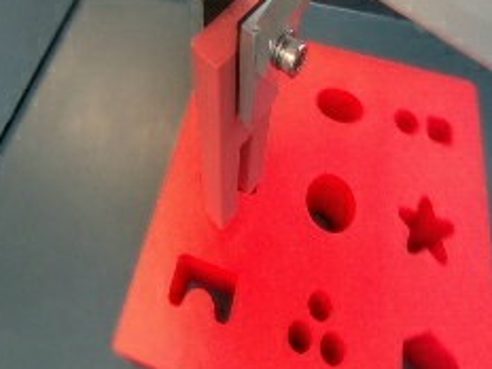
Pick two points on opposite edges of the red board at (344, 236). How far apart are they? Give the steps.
Actual size ≈ 23.7 cm
Edges: (147, 236), (488, 236)
Apparent size = 488 - 147 = 341 px
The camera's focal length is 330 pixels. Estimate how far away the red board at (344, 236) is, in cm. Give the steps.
Depth = focal length × actual size / apparent size = 330 × 23.7 / 341 = 22.9 cm
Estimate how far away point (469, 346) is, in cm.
20.0
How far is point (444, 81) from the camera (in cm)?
28.0
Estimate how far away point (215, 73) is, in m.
0.122
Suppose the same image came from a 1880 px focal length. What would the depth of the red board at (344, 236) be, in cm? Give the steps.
Depth = focal length × actual size / apparent size = 1880 × 23.7 / 341 = 130.7 cm
